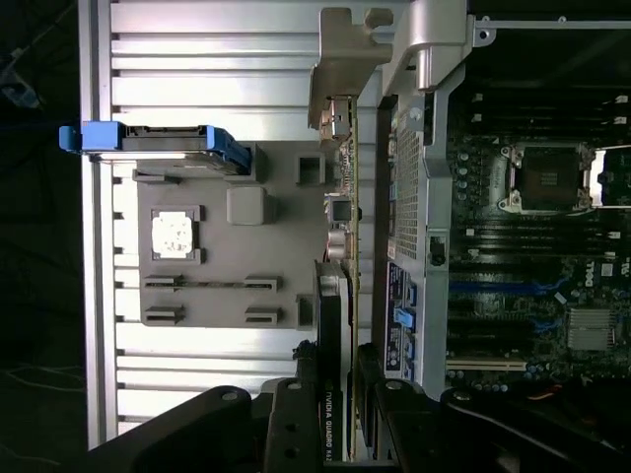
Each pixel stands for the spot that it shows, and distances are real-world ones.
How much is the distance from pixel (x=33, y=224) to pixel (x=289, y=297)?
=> approximately 49.8 in
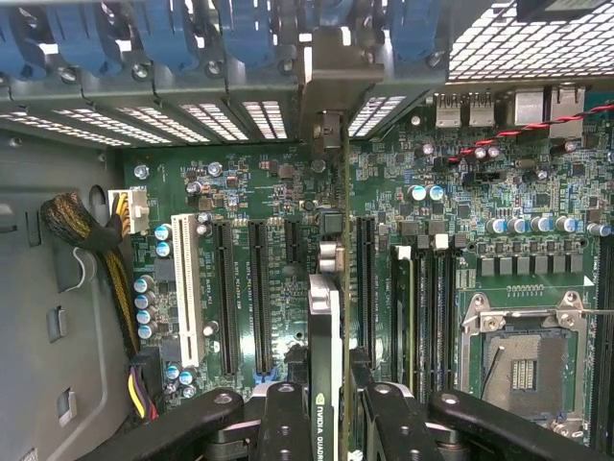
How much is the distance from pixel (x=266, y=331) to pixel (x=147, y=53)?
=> approximately 6.5 in
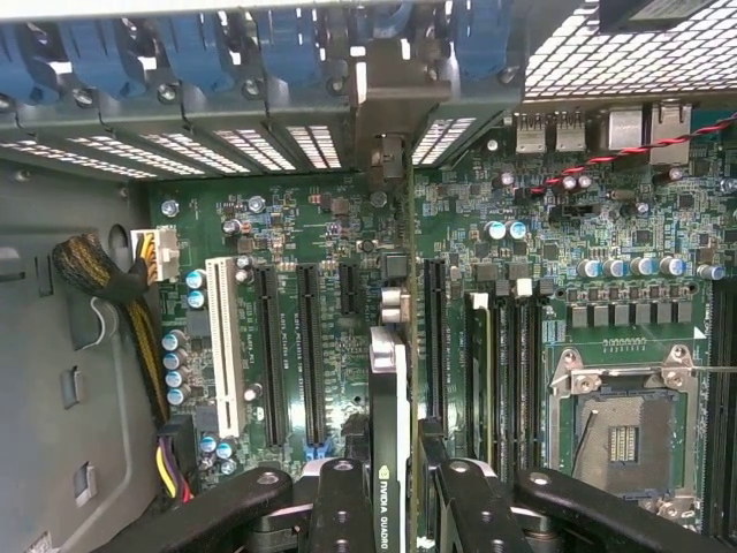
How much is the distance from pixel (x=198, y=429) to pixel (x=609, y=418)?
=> approximately 8.2 in
